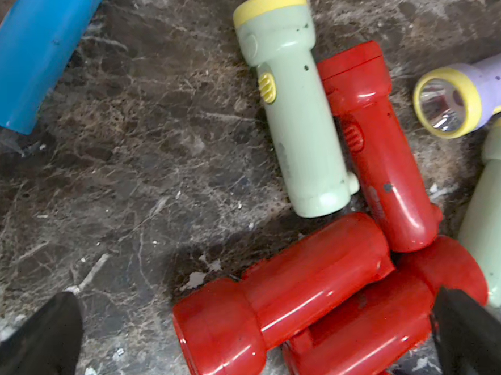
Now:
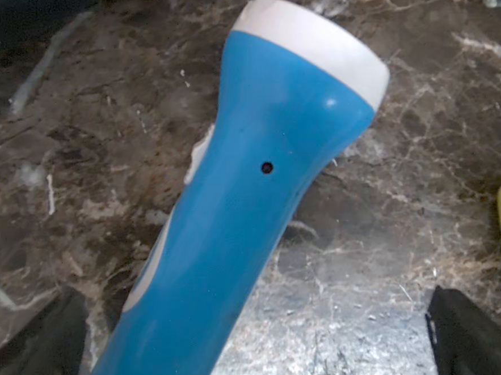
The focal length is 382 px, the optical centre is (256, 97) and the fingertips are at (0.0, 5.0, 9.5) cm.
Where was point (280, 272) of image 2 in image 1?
[103, 70]
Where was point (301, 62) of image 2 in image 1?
out of view
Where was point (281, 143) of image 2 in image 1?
out of view
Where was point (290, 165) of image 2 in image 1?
out of view
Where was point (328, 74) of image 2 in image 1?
out of view
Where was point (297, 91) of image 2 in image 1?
out of view
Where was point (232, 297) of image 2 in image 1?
[58, 31]
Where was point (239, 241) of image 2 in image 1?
[57, 0]
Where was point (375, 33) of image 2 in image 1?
out of view
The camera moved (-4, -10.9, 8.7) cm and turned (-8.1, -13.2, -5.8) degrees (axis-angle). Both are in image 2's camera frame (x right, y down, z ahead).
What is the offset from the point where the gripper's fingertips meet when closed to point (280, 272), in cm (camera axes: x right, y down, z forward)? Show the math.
Same point in image 1: (103, 70)
Lens distortion: small
Without the rotation = (103, 70) rotated by (8.1, 13.2, 5.8) degrees = (202, 8)
Shift in y = 8 − 272 = -264 px
Pixels from centre = 8 − 97 = -89 px
Depth = (focal length × move down − pixels from centre × move ahead) / shift = (382 × (-10.9) − (-89) × 8.7) / (-264) = (-4163.8 − (-774.3)) / (-264) = -3389.5 / (-264) = 12.8 cm
Right of the camera ≈ 0.8 cm
Down from the camera ≈ 5.5 cm
Offset = (right, down, depth) − fingertips = (0.8, 5.5, 12.8) − (0.0, 5.0, 9.5) = (0.8, 0.5, 3.3) cm
Would closing now pinch that exact spot? no
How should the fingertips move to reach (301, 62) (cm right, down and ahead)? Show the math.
Same point in image 1: out of view, so can't triangulate
Depth by eye ≈ 9.3 cm
Right of the camera = (x − centre x) × depth / focal length = (301 − 256) × 9.3 / 382 = 1.1 cm
Down from the camera = (y − centre y) × depth / focal length = (62 − 97) × 9.3 / 382 = -0.9 cm
Offset = (right, down, depth) − fingertips = (1.1, -0.9, 9.3) − (0.0, 5.0, 9.5) = (1.1, -5.9, -0.2) cm
Would closing now pinch that exact spot? no
